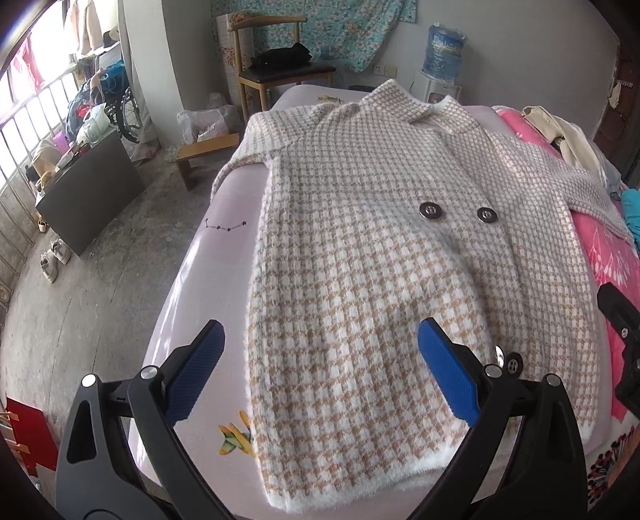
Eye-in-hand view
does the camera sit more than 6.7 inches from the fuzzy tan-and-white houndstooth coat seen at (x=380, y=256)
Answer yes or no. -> yes
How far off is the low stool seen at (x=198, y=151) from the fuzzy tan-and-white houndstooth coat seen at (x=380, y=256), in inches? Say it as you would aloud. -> thirty-eight inches
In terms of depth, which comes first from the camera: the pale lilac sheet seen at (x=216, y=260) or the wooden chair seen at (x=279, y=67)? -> the pale lilac sheet
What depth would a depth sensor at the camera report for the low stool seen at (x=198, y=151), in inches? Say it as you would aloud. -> thirty-four inches
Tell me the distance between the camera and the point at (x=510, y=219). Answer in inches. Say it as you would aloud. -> ten inches
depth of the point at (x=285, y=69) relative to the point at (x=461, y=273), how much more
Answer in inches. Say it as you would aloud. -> twenty-seven inches
